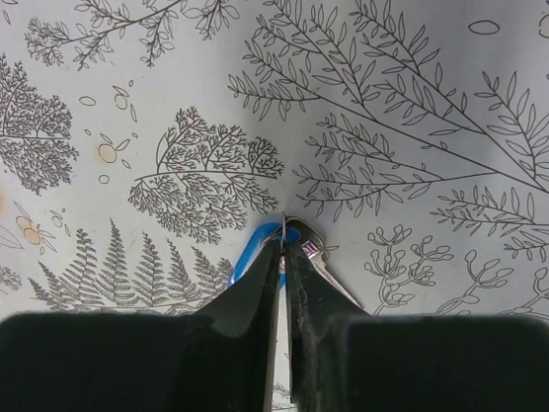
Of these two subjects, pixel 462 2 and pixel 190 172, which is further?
pixel 190 172

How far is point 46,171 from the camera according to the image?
0.185 meters

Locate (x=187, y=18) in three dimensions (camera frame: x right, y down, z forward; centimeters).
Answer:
(-3.0, -6.4, 13.2)

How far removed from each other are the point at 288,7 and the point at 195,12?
1.30 inches

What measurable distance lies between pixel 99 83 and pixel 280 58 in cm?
7.7

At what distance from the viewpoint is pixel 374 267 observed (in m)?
0.152

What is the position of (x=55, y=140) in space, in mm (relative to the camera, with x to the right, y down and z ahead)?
(-98, -29, 175)

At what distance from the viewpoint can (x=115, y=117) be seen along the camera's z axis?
0.521 feet

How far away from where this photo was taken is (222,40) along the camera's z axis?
131mm

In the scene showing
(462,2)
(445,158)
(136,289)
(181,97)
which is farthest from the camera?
(136,289)

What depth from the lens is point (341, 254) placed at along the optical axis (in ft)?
0.506

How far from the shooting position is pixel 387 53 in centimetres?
11.7

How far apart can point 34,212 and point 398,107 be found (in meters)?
0.185

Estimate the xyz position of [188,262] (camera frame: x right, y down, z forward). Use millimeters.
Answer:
(-40, 26, 182)

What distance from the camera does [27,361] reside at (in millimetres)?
33

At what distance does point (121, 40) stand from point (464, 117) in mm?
123

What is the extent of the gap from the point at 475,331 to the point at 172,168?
0.472 feet

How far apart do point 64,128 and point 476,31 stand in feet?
0.534

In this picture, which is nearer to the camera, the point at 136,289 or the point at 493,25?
the point at 493,25

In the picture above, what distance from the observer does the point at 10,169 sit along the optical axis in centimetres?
19.2

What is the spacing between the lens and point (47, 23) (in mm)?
149

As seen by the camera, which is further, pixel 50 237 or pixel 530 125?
pixel 50 237

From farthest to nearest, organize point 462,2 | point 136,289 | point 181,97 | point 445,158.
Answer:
point 136,289
point 181,97
point 445,158
point 462,2
